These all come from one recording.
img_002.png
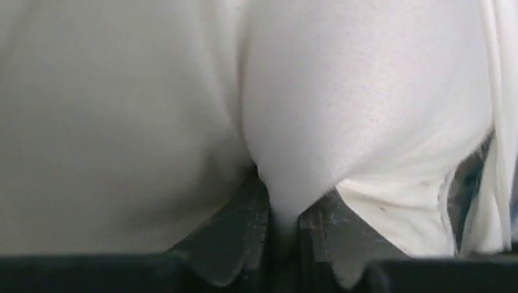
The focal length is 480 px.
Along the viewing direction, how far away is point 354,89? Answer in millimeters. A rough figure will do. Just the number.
135

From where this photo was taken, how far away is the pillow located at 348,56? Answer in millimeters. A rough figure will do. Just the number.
136

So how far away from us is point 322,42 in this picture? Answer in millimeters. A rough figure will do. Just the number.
135

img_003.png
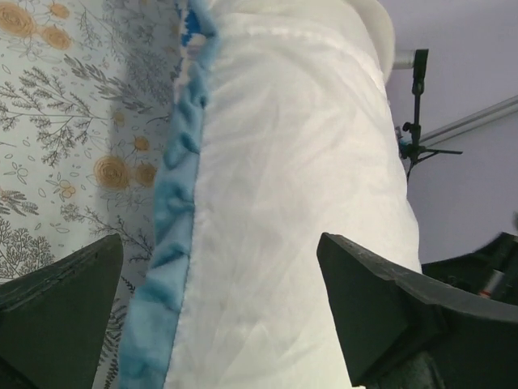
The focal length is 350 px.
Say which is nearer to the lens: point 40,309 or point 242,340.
point 40,309

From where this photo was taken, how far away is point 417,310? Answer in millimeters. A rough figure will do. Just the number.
78

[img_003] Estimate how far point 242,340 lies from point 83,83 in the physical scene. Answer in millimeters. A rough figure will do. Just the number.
310

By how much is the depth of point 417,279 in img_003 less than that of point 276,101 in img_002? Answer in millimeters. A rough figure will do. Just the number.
40

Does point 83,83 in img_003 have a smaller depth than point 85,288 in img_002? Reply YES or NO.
NO

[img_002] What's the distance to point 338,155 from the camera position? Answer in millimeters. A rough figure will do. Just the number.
130

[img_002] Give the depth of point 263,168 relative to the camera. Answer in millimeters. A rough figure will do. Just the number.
136

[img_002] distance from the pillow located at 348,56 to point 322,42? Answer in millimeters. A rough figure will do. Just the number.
8

